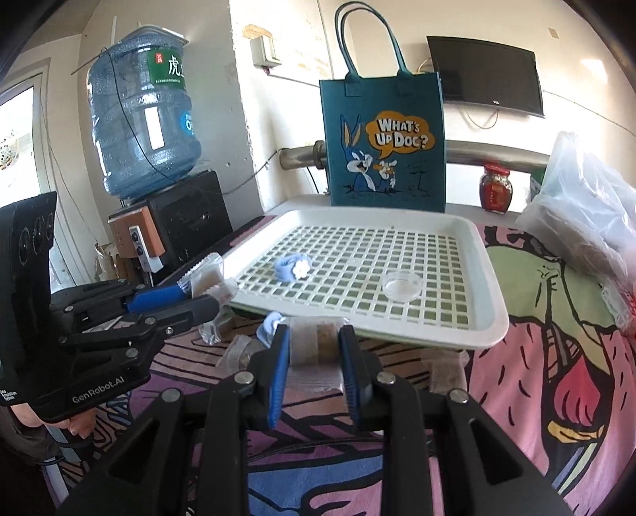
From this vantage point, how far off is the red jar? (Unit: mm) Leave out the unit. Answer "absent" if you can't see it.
387
